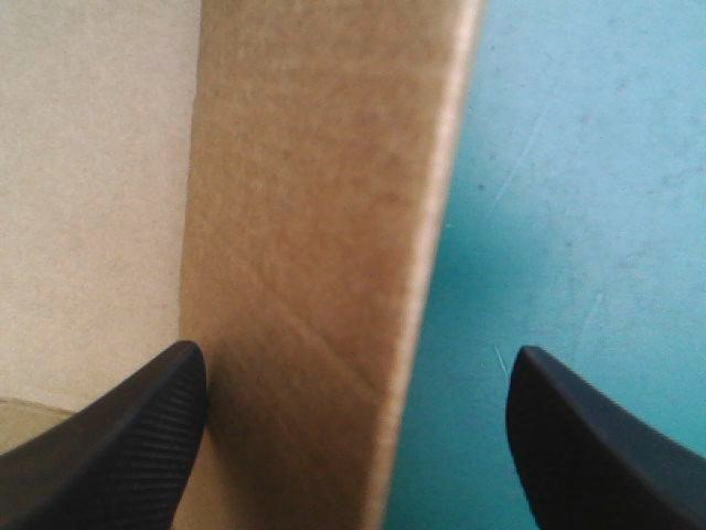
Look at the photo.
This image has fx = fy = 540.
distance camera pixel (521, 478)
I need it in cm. 11.4 centimetres.
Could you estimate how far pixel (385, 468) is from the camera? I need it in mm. 74 millimetres.
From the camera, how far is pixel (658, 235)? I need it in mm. 162 millimetres.
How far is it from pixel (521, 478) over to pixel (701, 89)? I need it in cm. 11.6 centimetres.
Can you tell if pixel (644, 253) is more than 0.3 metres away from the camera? No.
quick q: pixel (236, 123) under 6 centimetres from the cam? No.
